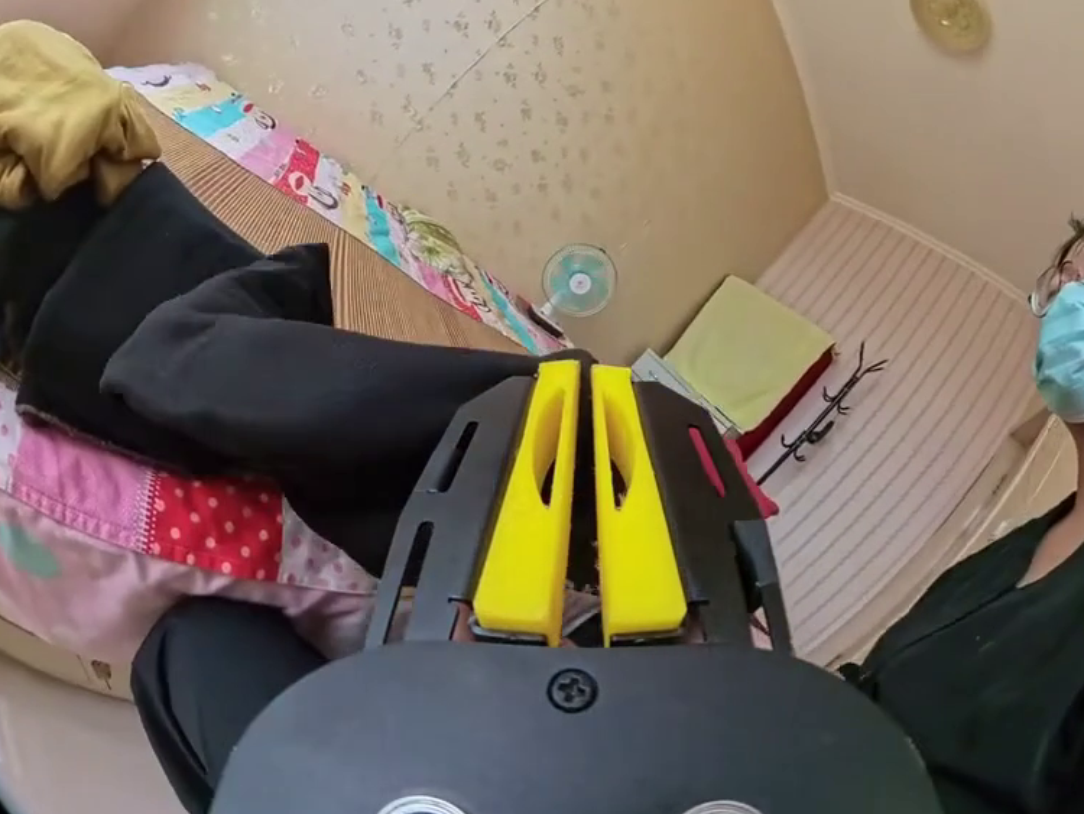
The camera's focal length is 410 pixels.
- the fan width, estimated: 1 foot.
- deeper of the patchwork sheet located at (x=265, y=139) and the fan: The fan.
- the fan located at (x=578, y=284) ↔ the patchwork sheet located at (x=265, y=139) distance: 5 feet.
